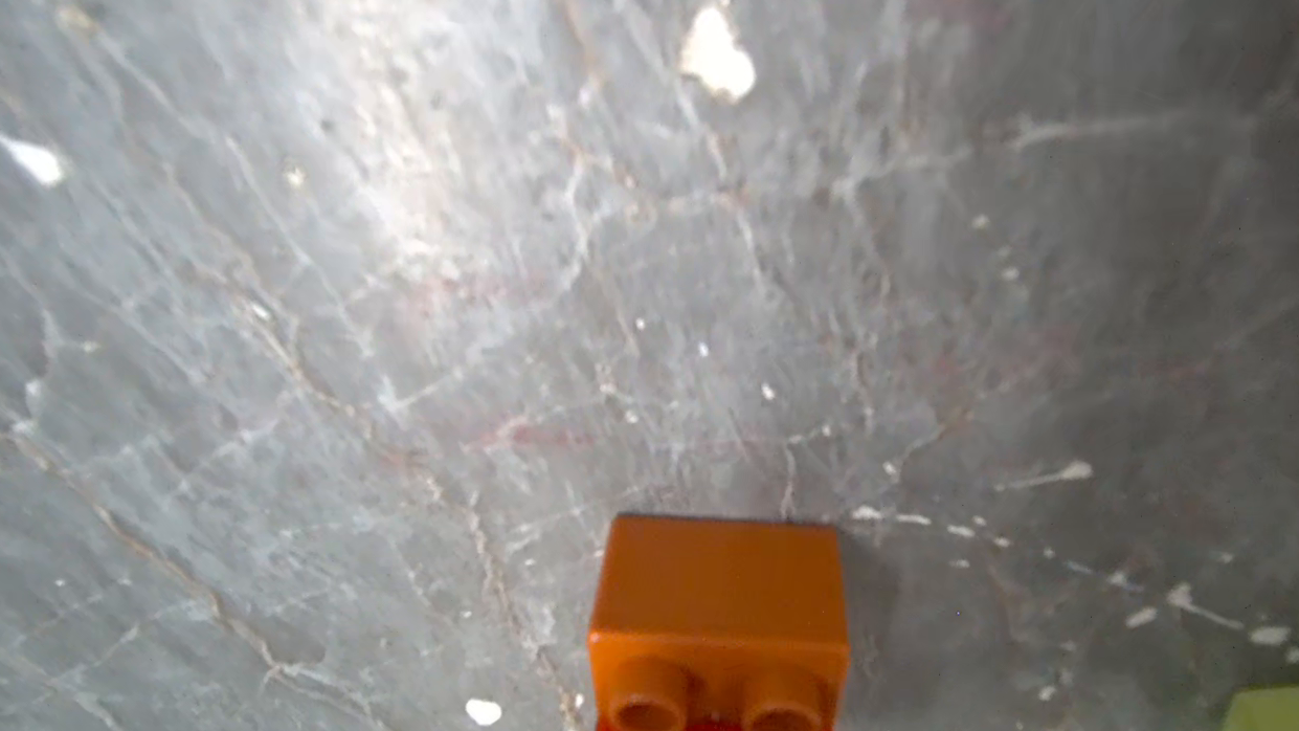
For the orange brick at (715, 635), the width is 0.031 metres.
